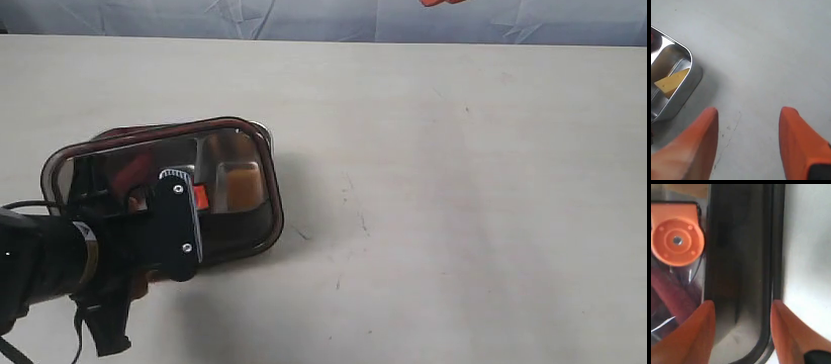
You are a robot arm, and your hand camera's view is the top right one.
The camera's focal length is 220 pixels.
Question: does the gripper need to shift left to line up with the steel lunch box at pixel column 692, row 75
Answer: yes

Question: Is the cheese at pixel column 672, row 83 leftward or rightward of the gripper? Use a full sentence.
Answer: Compared with the jaws, the cheese at pixel column 672, row 83 is off to the left.

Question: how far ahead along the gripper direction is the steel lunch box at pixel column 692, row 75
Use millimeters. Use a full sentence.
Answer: Projected onto the approach axis, the distance from the fingertips to the steel lunch box at pixel column 692, row 75 comes to 257 millimeters.

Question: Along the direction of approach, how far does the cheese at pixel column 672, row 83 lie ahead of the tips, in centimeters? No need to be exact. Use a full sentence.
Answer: Only counting the approach direction, the cheese at pixel column 672, row 83 is forward of the fingertip plane by 25 centimeters.

